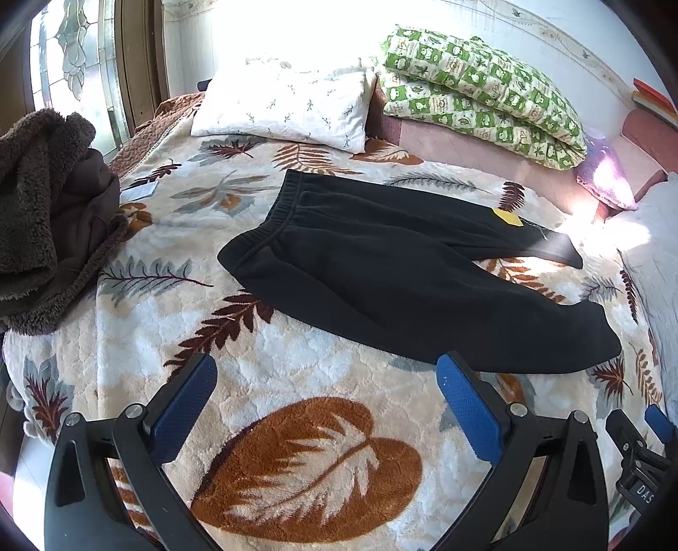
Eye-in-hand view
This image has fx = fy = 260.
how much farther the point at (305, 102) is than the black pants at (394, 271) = 17.5 cm
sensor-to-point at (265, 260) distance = 22.8 cm
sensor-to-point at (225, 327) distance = 20.5 cm
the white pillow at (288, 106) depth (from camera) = 43.1 cm
